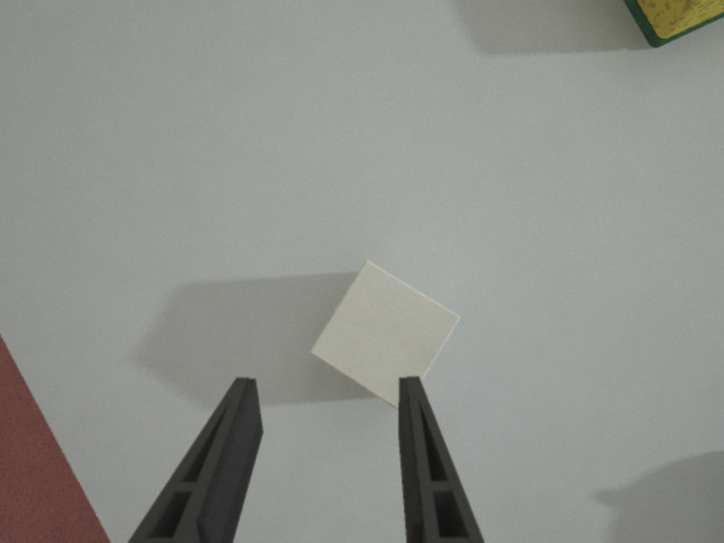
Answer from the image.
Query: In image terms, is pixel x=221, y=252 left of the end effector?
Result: yes
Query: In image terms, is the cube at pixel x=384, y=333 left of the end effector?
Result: no
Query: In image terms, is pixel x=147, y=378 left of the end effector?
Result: yes
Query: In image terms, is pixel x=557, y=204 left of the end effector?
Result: no
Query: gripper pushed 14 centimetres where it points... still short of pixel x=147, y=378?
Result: no
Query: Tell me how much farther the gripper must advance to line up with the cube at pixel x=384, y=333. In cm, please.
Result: 5.8 centimetres ahead.
